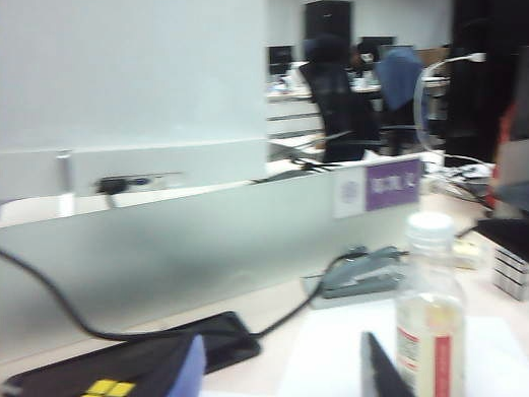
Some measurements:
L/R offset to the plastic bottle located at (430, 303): 3.8 in right.
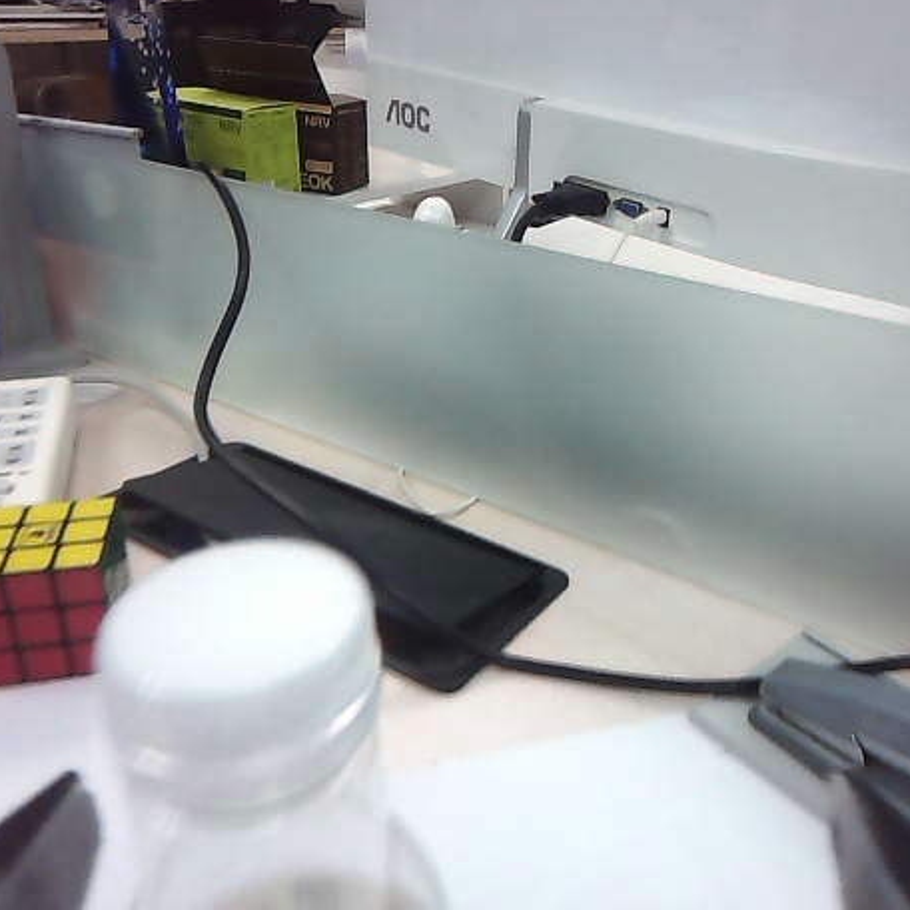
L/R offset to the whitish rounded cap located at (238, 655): 1.5 in left.
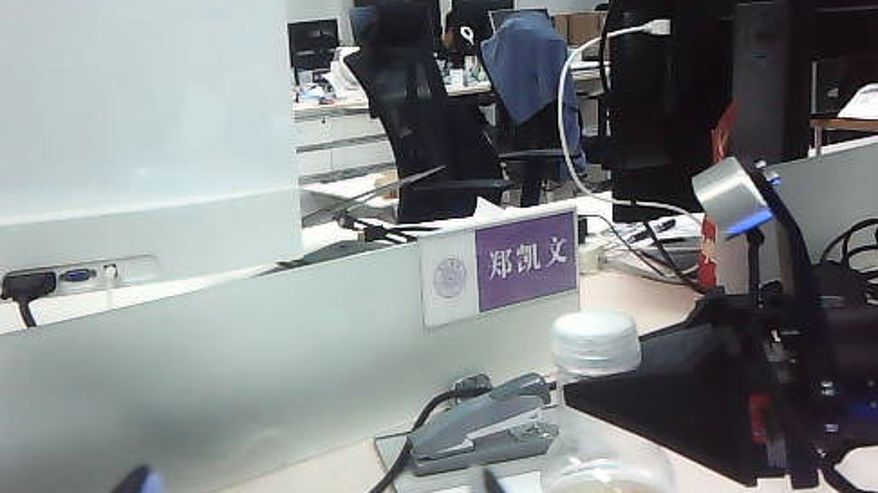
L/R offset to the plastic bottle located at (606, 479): 4.3 in right.
